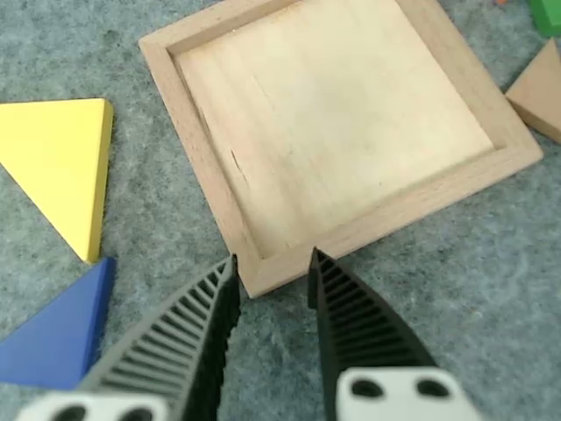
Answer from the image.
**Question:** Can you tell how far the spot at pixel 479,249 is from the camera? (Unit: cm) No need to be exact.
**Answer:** The depth is 14 centimetres.

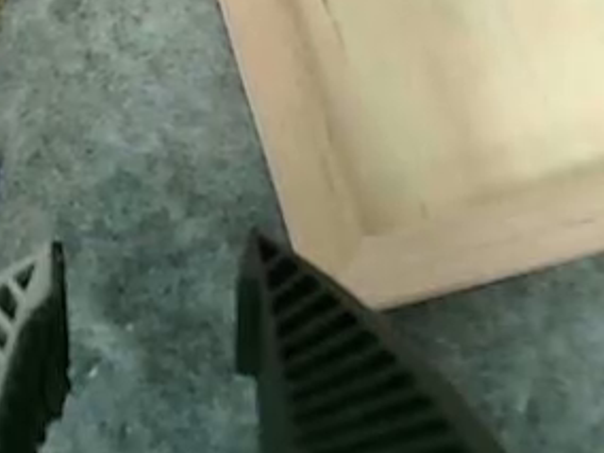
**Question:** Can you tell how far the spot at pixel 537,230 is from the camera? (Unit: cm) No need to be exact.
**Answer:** The depth is 14 centimetres.

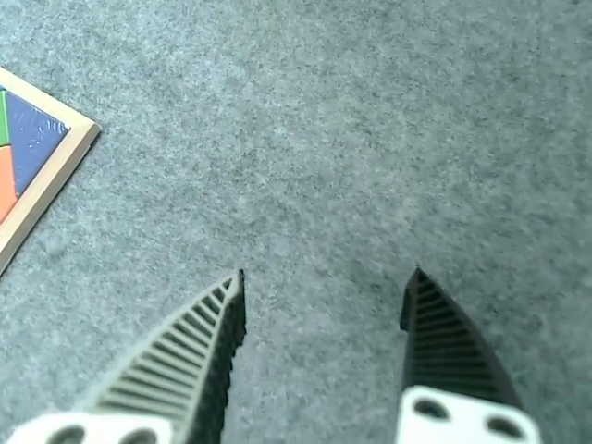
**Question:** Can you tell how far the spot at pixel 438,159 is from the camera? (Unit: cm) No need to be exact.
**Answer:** The depth is 24 centimetres.

